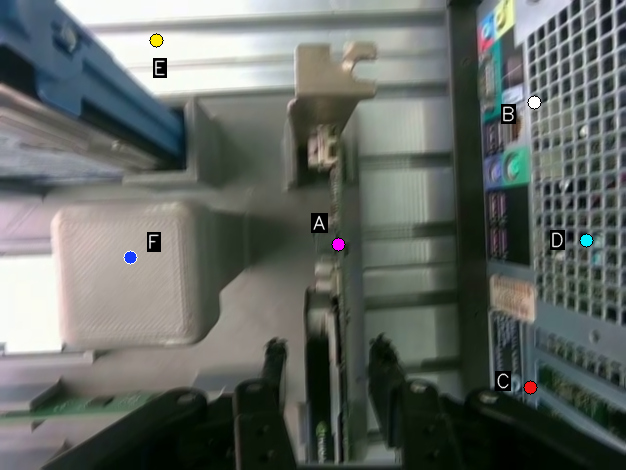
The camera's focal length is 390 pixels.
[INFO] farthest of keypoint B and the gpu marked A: keypoint B
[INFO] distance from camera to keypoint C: 20.7 cm
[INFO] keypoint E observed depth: 21.1 cm
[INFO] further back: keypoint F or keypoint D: keypoint D
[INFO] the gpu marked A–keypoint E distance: 16.3 cm
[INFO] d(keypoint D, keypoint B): 6.4 cm
